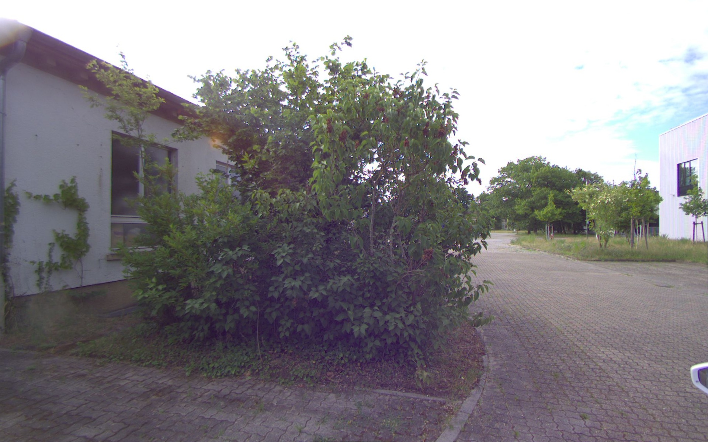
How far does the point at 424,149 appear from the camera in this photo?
3017 millimetres

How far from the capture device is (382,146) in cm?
333

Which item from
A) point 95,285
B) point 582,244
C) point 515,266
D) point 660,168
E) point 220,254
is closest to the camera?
point 220,254

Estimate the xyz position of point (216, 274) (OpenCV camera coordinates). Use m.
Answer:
(-1.47, 0.51, 3.82)

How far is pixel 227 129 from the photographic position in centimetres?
642

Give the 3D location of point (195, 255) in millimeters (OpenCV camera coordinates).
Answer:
(-1923, 361, 4343)

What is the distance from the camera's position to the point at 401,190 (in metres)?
3.46

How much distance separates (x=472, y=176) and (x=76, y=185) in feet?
21.2

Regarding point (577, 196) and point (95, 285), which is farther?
point (577, 196)

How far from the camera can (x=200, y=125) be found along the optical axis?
19.9 ft

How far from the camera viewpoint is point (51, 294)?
5703mm

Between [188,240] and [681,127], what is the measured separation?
201 feet

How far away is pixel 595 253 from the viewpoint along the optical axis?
63.3 ft

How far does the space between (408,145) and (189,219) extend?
264 centimetres

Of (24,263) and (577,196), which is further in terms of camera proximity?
(577,196)

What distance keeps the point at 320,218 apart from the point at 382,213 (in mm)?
1382

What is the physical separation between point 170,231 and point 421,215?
310 centimetres

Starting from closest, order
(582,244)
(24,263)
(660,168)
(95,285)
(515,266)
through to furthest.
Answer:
(24,263) < (95,285) < (515,266) < (582,244) < (660,168)

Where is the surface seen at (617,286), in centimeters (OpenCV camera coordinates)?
(744, 173, 1035)

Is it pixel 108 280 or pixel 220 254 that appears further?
pixel 108 280

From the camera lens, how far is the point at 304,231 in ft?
13.6

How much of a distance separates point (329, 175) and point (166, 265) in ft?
7.86

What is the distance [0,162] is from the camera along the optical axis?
16.7ft
